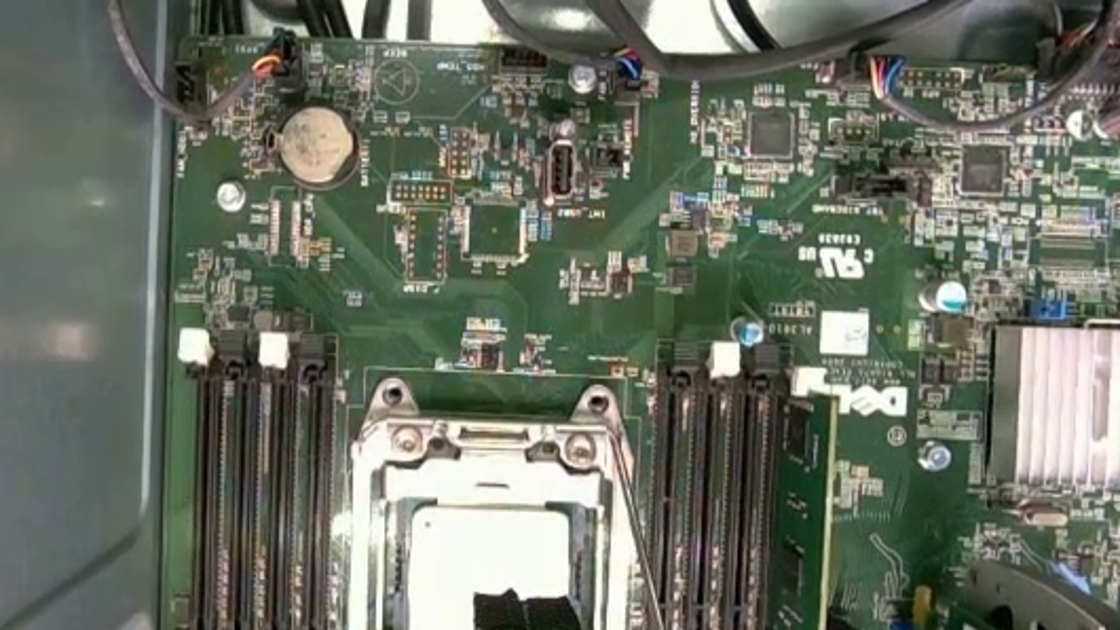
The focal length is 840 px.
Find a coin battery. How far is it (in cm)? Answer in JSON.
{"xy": [318, 142], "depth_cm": 22.2}
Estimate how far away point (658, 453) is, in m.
0.226
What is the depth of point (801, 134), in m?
0.226
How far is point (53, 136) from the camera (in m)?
0.171
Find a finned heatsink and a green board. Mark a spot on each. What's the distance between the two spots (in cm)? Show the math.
Finned heatsink: pixel (1064, 404), depth ≈ 21.8 cm
Green board: pixel (493, 273), depth ≈ 22.8 cm
Gap in the image plane ≈ 15.4 cm
Depth gap = 22.8 - 21.8 = 1.0 cm
Straight-line distance = sqrt(gap in the image plane^2 + depth gap^2) = sqrt(15.4^2 + 1.0^2) = 15.4 cm
